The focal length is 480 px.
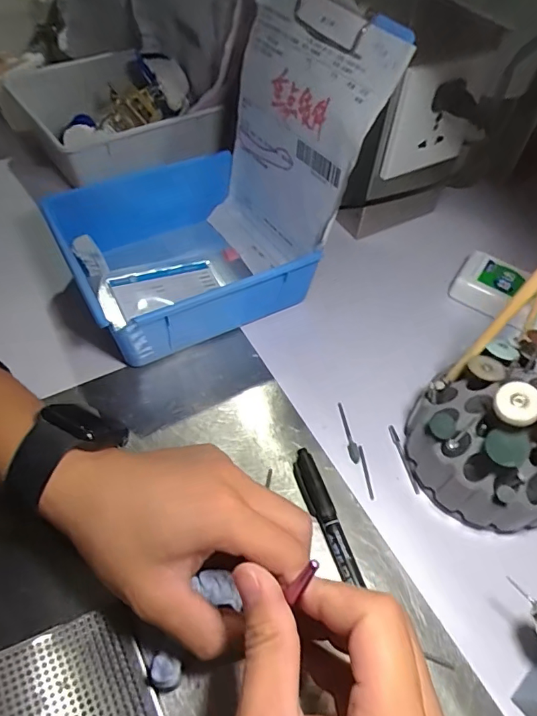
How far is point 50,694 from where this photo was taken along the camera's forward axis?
0.755 feet

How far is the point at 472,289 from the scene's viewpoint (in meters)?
0.399

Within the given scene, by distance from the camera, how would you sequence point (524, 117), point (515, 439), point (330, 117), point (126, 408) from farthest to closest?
point (524, 117) → point (126, 408) → point (330, 117) → point (515, 439)

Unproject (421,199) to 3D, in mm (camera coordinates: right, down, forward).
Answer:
(141, -146, 443)

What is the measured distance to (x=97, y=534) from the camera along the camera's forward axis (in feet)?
0.750

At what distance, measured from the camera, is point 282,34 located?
0.324m

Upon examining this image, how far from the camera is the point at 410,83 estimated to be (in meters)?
0.333

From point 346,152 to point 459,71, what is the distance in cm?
12.7

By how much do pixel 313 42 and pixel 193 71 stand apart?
0.251 meters

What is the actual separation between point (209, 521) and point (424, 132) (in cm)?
33.4

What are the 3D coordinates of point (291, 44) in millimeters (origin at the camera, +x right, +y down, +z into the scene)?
(15, -208, 318)

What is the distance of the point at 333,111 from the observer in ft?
0.982

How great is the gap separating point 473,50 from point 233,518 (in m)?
0.354

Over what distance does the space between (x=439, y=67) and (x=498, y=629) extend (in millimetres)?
363

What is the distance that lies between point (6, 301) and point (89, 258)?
0.217 metres

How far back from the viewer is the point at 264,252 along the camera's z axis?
419 millimetres

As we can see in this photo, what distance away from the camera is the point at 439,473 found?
0.944 ft

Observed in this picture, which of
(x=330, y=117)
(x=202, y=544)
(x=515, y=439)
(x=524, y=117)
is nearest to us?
(x=202, y=544)

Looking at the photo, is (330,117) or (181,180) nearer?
(330,117)

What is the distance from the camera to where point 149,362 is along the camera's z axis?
1.171 ft

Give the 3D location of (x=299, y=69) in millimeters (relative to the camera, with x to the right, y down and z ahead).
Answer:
(21, -193, 319)

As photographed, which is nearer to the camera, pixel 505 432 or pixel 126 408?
pixel 505 432

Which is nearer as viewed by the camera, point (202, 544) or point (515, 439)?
point (202, 544)
